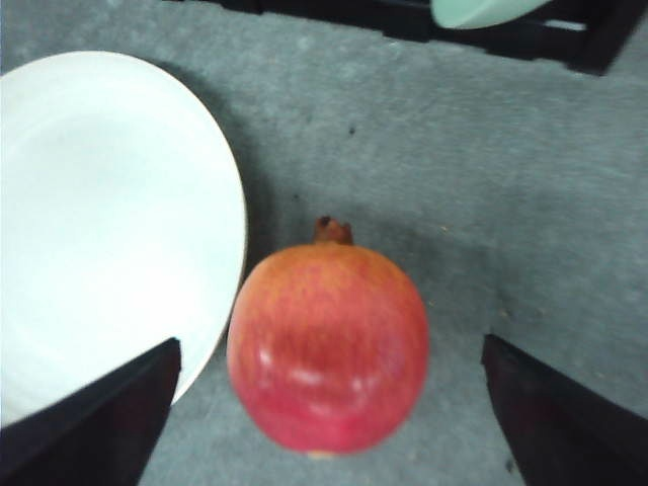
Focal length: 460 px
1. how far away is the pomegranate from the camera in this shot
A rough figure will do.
The depth of the pomegranate is 6 in.
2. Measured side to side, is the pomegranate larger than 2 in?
Yes.
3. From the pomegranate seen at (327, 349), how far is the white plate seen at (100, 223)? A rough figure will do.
The straight-line distance between the pomegranate and the white plate is 7 in.
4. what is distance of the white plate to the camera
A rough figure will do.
As far as I can tell, the white plate is 10 in from the camera.
